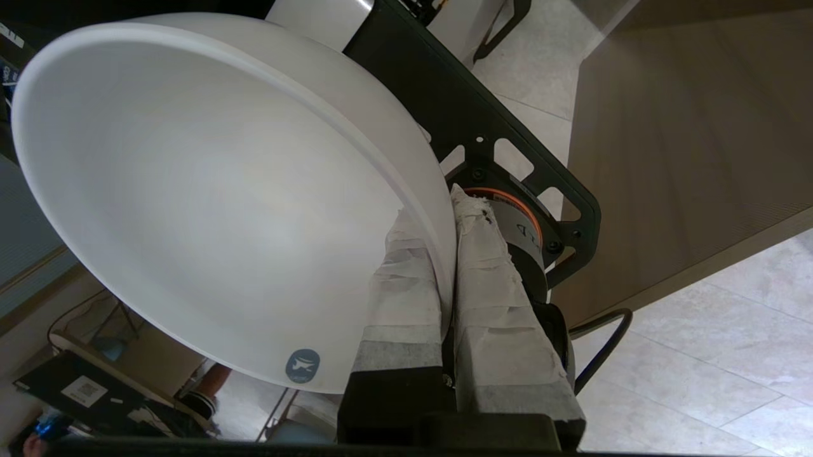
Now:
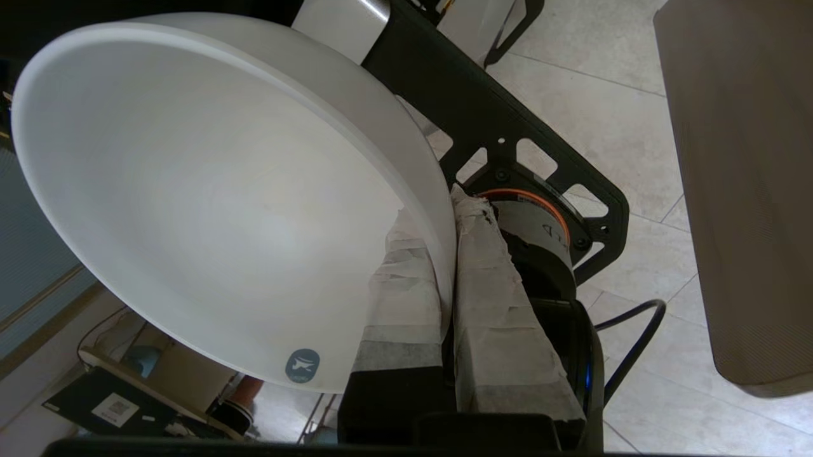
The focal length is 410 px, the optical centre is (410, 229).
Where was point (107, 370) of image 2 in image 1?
[77, 354]
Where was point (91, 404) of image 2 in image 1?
[61, 384]
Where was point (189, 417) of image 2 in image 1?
[157, 401]
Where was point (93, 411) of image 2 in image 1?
[62, 391]
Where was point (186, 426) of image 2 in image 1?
[152, 410]
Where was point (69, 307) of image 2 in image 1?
[41, 292]
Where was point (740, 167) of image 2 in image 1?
[593, 193]
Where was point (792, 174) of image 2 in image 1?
[613, 199]
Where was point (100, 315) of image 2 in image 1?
[73, 302]
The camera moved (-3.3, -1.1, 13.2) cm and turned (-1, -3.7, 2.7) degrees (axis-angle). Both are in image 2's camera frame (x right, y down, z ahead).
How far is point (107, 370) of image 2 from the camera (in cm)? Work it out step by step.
In image 1: (77, 354)
Lens distortion: small
With the camera's turn undone = (77, 354) rotated by (1, 3.7, -2.7) degrees = (126, 355)
Shift in x = 126 − 107 = 19 px
Pixels from centre = 126 − 410 = -284 px
Depth = (focal length × move right − pixels from centre × move ahead) ÷ shift = (410 × (-3.3) − (-284) × 13.2) ÷ 19 = (-1353 − (-3748.8)) ÷ 19 = 2395.8 ÷ 19 = 126.1 cm
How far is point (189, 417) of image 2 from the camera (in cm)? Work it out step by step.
In image 1: (157, 401)
Lens distortion: small
With the camera's turn undone = (157, 401) rotated by (1, 3.7, -2.7) degrees = (202, 397)
Shift in y = 397 − 417 = -20 px
Pixels from centre = 397 − 229 = 168 px
Depth = (focal length × move down − pixels from centre × move ahead) ÷ shift = (410 × (-1.1) − 168 × 13.2) ÷ (-20) = (-451 − 2217.6) ÷ (-20) = -2668.6 ÷ (-20) = 133.4 cm
